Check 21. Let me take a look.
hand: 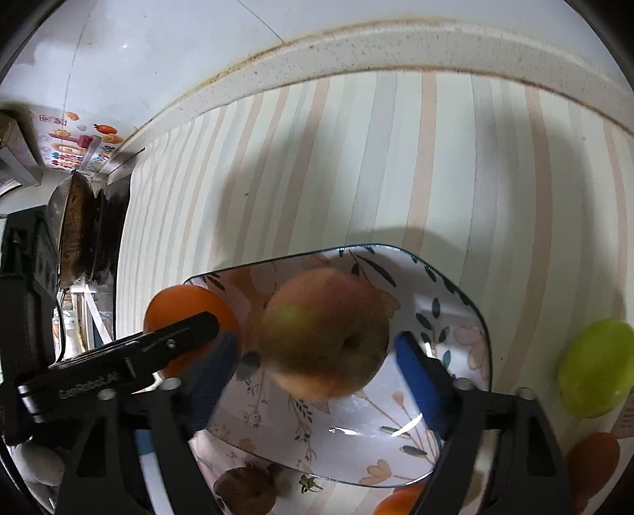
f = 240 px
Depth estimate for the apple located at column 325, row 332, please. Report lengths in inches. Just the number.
3.4
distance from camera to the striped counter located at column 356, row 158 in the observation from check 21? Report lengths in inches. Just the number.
6.3
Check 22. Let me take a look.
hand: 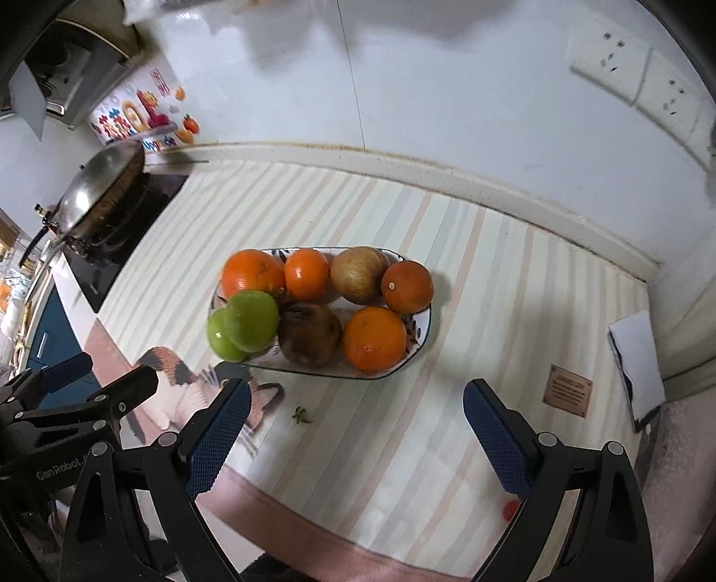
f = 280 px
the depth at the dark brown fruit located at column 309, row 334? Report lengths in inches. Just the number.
10.0
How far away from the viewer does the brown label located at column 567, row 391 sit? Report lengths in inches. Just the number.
9.8
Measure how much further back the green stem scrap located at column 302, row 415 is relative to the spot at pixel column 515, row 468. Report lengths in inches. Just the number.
8.7
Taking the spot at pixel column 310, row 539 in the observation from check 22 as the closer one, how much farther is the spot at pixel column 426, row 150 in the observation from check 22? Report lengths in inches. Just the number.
5.1
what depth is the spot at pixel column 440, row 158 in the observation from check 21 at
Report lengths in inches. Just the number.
5.2
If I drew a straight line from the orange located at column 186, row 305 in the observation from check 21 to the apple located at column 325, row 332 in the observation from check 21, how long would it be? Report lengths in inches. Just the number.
4.8
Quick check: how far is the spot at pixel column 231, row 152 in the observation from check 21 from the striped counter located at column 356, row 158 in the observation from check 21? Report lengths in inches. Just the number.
5.6
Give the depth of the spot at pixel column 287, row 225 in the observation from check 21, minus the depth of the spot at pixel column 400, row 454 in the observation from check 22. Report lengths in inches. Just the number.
-2.8
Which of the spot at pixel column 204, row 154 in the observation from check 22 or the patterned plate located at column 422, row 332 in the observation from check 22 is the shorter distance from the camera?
patterned plate located at column 422, row 332 in the observation from check 22
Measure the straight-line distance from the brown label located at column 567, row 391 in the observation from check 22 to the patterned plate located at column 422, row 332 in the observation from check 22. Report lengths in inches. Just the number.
8.0
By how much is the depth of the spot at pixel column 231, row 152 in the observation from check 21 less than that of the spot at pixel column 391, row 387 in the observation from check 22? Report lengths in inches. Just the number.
2.4
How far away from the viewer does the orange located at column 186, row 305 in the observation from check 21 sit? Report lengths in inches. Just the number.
6.3
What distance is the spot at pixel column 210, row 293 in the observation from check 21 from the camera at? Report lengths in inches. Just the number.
7.0
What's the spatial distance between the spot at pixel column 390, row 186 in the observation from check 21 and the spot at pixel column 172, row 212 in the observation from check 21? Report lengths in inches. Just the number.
10.9
